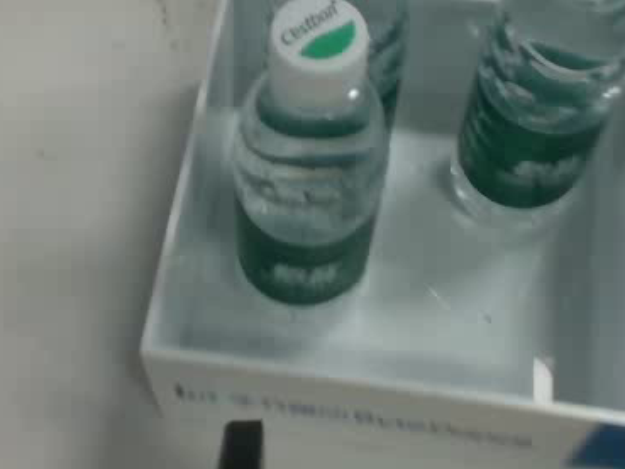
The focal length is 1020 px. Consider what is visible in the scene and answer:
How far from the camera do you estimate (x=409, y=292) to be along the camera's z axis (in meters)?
0.489

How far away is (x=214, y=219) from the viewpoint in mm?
506

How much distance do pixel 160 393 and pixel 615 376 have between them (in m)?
0.190

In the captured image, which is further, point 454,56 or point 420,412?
point 454,56

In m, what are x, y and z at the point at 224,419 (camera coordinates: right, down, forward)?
(-0.039, 0.082, 0.450)

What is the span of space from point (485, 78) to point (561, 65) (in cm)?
4.3

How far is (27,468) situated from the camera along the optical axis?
0.449 metres

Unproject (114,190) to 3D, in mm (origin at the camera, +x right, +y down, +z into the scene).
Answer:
(-99, -22, 514)

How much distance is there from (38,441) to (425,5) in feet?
0.881

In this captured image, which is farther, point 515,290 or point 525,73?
point 515,290

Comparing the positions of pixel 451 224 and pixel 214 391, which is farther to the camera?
pixel 451 224

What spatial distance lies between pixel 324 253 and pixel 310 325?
3.37 inches

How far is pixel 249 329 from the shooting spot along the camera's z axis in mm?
479

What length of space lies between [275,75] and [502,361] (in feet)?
0.672

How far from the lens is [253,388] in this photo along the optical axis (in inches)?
16.18

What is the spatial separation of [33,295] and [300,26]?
0.743 ft

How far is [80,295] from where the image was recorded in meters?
0.488

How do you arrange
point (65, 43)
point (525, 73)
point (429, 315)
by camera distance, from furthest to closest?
point (65, 43)
point (429, 315)
point (525, 73)

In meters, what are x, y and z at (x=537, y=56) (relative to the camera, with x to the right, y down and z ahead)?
(0.085, -0.067, 0.391)

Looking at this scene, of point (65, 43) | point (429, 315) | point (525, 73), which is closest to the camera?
point (525, 73)

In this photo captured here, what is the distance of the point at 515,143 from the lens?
1.415ft

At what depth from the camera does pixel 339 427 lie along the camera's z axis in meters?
0.437

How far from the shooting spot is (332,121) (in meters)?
0.344
